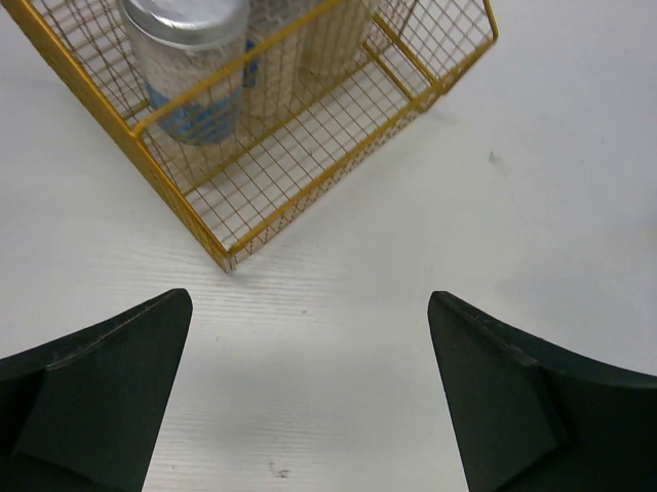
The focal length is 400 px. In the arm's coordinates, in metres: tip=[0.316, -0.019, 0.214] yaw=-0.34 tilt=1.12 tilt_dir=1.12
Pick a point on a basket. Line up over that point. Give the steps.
Basket: pixel (238, 189)
Where the gripper would land: (268, 323)
Offset right in the picture ≈ -0.031 m
Offset up in the picture ≈ 0.114 m
Picture right, in the arm's axes = (cos(yaw), sin(yaw)) = (cos(-0.34), sin(-0.34)) = (0.943, -0.333)
Picture up, in the arm's axes = (-sin(yaw), cos(yaw)) = (0.333, 0.943)
Move = offset right · picture right + offset up · picture up = -0.031 · (0.943, -0.333) + 0.114 · (0.333, 0.943) = (0.009, 0.118) m
New position = tip + move = (0.316, -0.019) + (0.009, 0.118) = (0.325, 0.099) m
Length of the move = √(0.009² + 0.118²) = 0.118 m
Already lined up (within 0.02 m)? 0.118 ≥ 0.02, so no
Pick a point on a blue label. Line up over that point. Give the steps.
Blue label: pixel (192, 123)
Where the gripper would land: (268, 323)
Offset right in the picture ≈ -0.058 m
Offset up in the picture ≈ 0.110 m
Picture right, in the arm's axes = (cos(yaw), sin(yaw)) = (cos(-0.34), sin(-0.34)) = (0.943, -0.333)
Picture up, in the arm's axes = (-sin(yaw), cos(yaw)) = (0.333, 0.943)
Move = offset right · picture right + offset up · picture up = -0.058 · (0.943, -0.333) + 0.110 · (0.333, 0.943) = (-0.018, 0.123) m
New position = tip + move = (0.316, -0.019) + (-0.018, 0.123) = (0.298, 0.104) m
Length of the move = √((-0.018)² + 0.123²) = 0.124 m
Already lined up (within 0.02 m)? 0.124 ≥ 0.02, so no
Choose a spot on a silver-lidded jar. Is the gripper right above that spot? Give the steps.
Silver-lidded jar: pixel (186, 40)
Where the gripper would land: (268, 323)
Offset right in the picture ≈ -0.055 m
Offset up in the picture ≈ 0.116 m
Picture right, in the arm's axes = (cos(yaw), sin(yaw)) = (cos(-0.34), sin(-0.34)) = (0.943, -0.333)
Picture up, in the arm's axes = (-sin(yaw), cos(yaw)) = (0.333, 0.943)
Move = offset right · picture right + offset up · picture up = -0.055 · (0.943, -0.333) + 0.116 · (0.333, 0.943) = (-0.013, 0.128) m
New position = tip + move = (0.316, -0.019) + (-0.013, 0.128) = (0.303, 0.109) m
Length of the move = √((-0.013)² + 0.128²) = 0.129 m
Lined up (within 0.02 m)? 0.129 ≥ 0.02, so no
